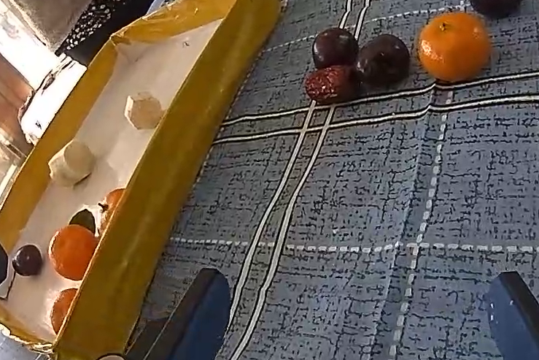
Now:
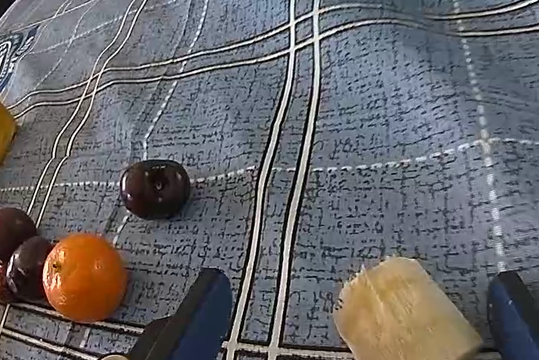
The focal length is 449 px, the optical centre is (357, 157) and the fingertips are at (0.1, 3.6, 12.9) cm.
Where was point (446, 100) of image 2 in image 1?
out of view
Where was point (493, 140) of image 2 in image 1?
out of view
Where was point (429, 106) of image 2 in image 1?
out of view
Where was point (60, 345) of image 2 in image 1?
[421, 109]
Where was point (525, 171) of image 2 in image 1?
out of view
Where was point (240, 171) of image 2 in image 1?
out of view
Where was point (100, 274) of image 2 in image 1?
[479, 37]
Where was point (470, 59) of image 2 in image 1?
out of view
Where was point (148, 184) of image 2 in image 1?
out of view
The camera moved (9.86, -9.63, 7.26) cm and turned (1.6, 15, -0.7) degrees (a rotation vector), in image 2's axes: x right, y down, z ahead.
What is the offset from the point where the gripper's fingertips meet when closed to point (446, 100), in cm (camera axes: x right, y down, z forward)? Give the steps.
In image 1: out of view, so can't triangulate
Estimated depth ≈ 16.1 cm
Right of the camera = (x − centre x) × depth ÷ focal length = (446 − 357) × 16.1 ÷ 449 = 3.2 cm
Down from the camera = (y − centre y) × depth ÷ focal length = (100 − 157) × 16.1 ÷ 449 = -2.0 cm
Offset = (right, down, depth) − fingertips = (3.2, -2.0, 16.1) − (0.1, 3.6, 12.9) = (3.1, -5.6, 3.2) cm
Between the fingers? no
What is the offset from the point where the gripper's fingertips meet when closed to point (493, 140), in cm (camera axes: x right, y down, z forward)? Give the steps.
In image 1: out of view, so can't triangulate
Estimated depth ≈ 14.6 cm
Right of the camera ≈ 4.6 cm
Down from the camera ≈ -0.6 cm
Offset = (right, down, depth) − fingertips = (4.6, -0.6, 14.6) − (0.1, 3.6, 12.9) = (4.5, -4.2, 1.7) cm
Between the fingers? no
